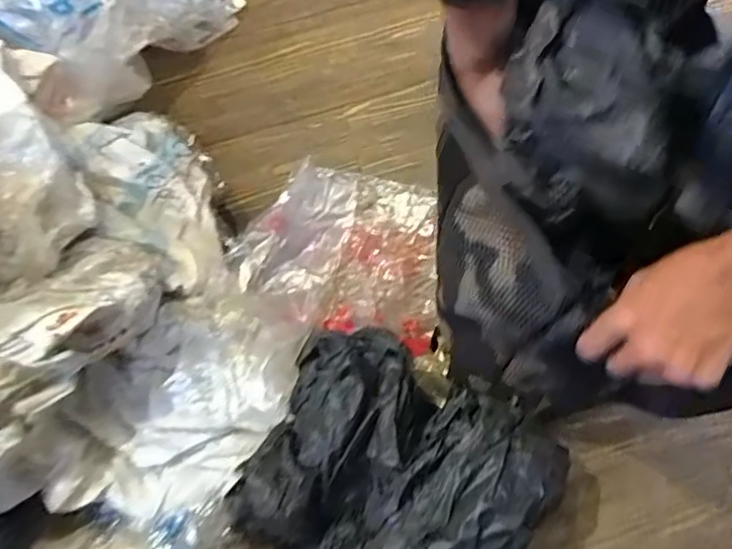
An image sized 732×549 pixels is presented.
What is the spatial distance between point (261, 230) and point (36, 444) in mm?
333

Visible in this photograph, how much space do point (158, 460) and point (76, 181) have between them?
0.342 meters

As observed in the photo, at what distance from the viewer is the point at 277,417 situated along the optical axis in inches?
29.03

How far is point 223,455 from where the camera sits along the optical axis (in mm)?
723

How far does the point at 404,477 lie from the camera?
1.908 ft

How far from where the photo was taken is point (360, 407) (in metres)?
0.644

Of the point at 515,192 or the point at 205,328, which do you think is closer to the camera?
the point at 515,192

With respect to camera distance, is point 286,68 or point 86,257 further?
point 286,68

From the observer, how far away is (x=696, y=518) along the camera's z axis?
0.677m

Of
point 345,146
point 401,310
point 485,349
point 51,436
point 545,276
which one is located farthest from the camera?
point 345,146

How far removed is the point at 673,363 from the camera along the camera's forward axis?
0.339 m

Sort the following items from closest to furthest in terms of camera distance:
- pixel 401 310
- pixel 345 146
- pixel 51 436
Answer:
pixel 51 436 < pixel 401 310 < pixel 345 146

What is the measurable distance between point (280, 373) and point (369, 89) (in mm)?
468

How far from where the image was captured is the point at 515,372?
2.016ft

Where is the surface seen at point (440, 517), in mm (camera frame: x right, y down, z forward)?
(71, 223, 547)

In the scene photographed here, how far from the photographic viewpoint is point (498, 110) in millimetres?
427

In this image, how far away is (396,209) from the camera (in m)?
0.850

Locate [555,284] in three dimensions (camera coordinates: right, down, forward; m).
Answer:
(0.137, 0.008, 0.410)

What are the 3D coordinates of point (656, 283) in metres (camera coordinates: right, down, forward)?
(0.186, 0.006, 0.354)

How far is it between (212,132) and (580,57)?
2.242 feet

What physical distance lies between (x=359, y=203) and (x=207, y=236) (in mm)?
212

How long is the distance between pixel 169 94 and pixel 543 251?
730mm

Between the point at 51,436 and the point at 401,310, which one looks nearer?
the point at 51,436
